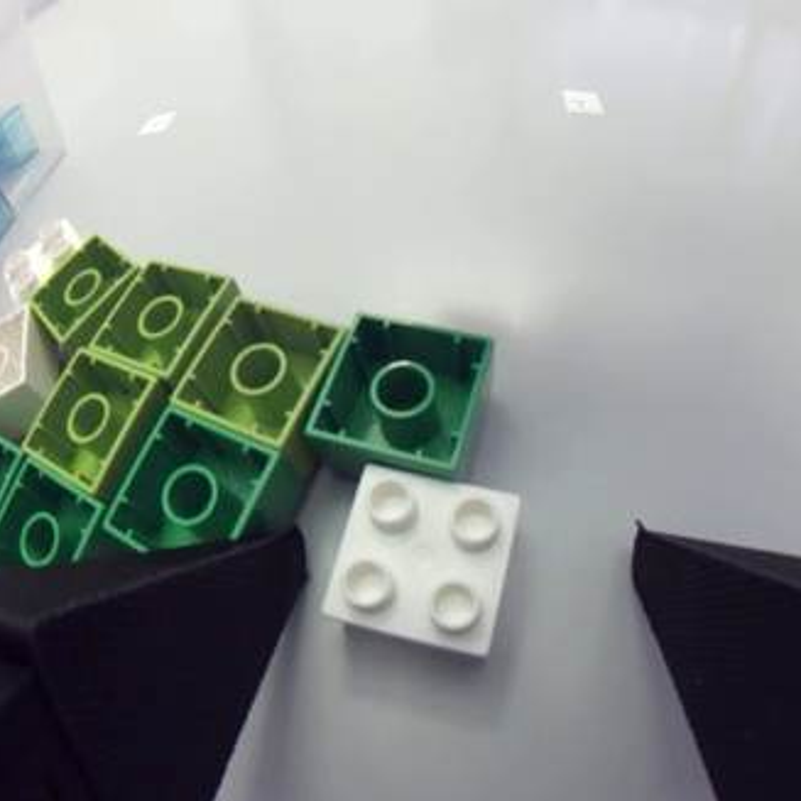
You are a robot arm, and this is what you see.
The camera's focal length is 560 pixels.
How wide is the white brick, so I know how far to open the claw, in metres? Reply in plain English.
Looks like 0.03 m.

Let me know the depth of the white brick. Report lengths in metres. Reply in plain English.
Maybe 0.10 m.

